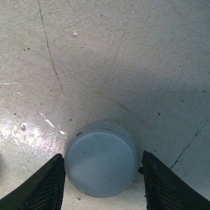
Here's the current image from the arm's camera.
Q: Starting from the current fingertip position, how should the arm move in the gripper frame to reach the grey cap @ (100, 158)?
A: 0.2cm left, 1.0cm up and 0.7cm back
